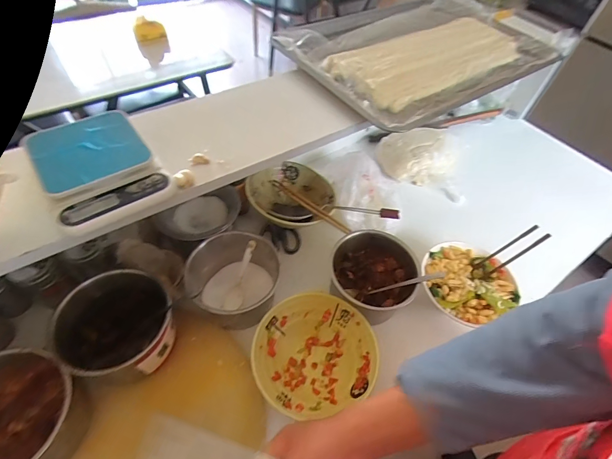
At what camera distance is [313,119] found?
64.9 cm

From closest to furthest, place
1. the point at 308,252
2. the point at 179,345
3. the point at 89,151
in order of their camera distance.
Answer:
the point at 89,151, the point at 179,345, the point at 308,252

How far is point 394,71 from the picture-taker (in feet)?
2.082

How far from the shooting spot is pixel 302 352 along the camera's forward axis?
566mm

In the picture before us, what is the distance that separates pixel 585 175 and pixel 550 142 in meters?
0.128

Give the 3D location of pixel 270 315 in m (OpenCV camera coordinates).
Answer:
(-0.059, 0.141, 0.548)

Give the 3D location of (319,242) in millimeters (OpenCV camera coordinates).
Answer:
(28, 28, 699)

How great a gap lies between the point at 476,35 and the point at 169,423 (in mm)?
934

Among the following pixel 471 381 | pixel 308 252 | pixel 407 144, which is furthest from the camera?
pixel 407 144

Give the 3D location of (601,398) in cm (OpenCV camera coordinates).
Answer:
(23.0, 13.1, 26.0)

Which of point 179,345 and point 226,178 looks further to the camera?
point 179,345

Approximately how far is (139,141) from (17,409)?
375 millimetres

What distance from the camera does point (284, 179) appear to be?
2.480 feet

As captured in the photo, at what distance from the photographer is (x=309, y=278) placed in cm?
70.6

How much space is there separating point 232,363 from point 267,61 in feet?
7.336

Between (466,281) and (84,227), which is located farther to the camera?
(466,281)

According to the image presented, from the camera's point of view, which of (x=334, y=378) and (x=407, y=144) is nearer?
(x=334, y=378)

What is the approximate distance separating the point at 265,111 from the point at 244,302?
370 mm

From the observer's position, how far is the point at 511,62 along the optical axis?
734 mm

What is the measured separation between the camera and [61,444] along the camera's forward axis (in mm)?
433

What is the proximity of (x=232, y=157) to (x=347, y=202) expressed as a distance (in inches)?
11.39

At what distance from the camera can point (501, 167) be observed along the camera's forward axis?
91.8cm

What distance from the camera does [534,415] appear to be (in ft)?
0.930
